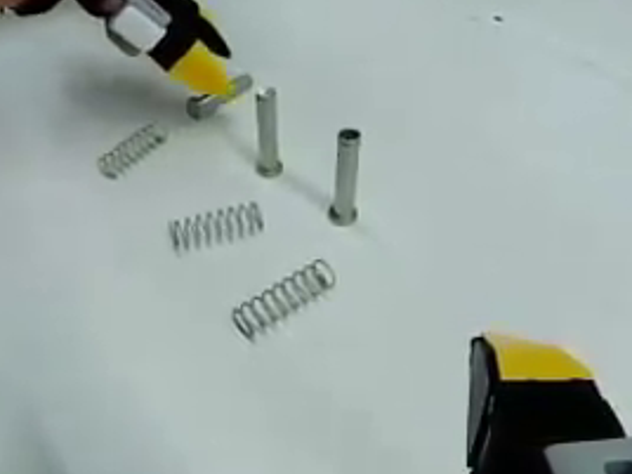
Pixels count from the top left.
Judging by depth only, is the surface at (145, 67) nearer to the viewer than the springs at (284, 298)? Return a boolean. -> false
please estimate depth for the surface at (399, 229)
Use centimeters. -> 28.7 cm
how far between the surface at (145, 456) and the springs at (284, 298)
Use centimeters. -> 10.4 cm
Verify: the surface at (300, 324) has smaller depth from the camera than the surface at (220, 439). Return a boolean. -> false
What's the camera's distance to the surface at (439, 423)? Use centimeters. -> 20.9 cm
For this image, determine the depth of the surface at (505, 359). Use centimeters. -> 11.0 cm
